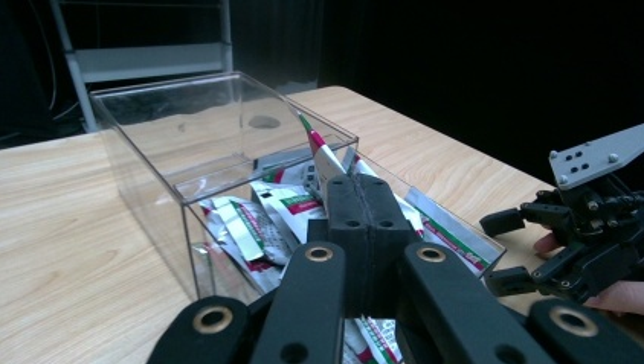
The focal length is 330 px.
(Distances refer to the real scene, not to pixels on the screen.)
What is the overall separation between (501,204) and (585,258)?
0.573 ft

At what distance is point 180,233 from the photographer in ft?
0.696

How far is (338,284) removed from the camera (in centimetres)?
6.2

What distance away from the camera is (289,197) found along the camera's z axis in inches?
8.76

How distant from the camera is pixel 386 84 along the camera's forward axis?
121.1cm

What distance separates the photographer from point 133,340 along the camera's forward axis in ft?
0.759

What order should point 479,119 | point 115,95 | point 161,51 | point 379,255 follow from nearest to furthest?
point 379,255 < point 115,95 < point 479,119 < point 161,51

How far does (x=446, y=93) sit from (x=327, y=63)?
2.076ft

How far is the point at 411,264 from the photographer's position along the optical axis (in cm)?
7.0

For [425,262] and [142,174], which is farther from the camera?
[142,174]

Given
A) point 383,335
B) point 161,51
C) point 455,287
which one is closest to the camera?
point 455,287

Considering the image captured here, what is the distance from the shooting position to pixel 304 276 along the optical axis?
0.211 ft

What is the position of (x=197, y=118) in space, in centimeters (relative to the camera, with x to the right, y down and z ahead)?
(-13.7, -7.1, 36.6)

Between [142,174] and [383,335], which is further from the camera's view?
[142,174]

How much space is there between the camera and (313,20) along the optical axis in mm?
2156

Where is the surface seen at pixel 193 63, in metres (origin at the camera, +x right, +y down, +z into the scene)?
(-0.666, -0.615, 1.706)

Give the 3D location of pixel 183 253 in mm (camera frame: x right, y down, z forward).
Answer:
(-94, 49, 225)

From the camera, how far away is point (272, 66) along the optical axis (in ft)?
7.030

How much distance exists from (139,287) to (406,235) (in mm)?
259

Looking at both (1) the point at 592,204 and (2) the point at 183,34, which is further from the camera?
(2) the point at 183,34

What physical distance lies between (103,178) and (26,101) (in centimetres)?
126.7

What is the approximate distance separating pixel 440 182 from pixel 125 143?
0.368 m

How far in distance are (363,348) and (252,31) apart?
2.082m
